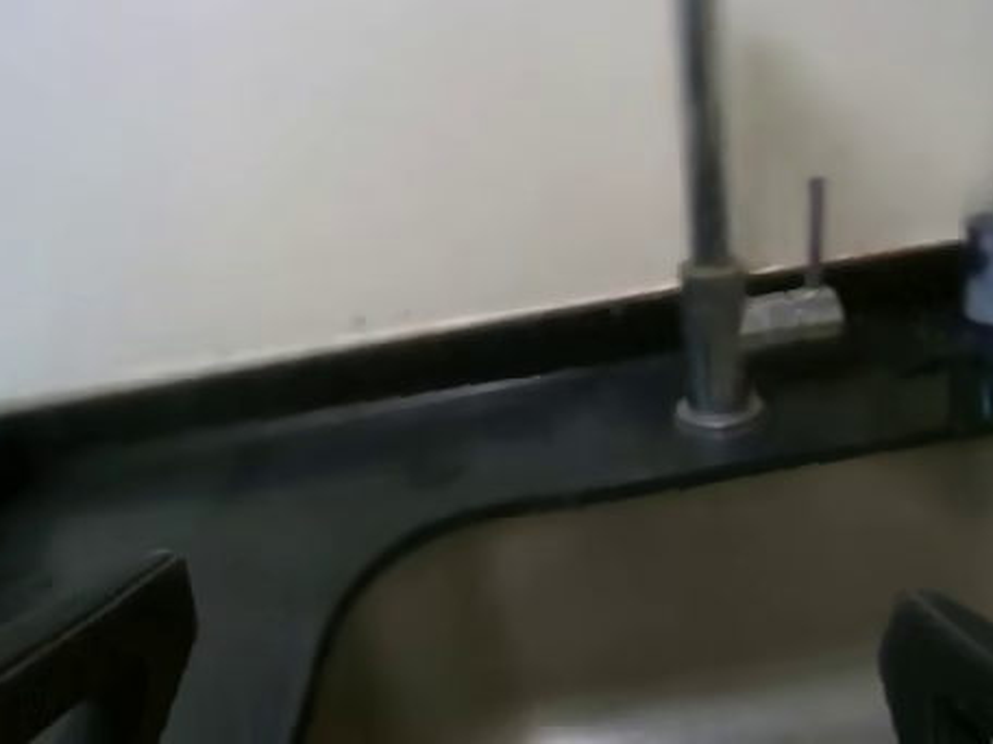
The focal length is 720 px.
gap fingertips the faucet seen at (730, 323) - 31 cm.
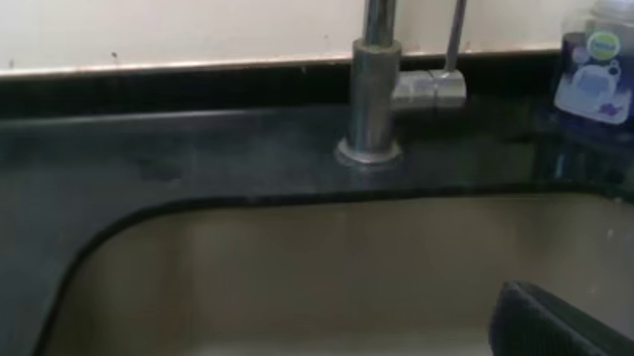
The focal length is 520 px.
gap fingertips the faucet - 31 cm.
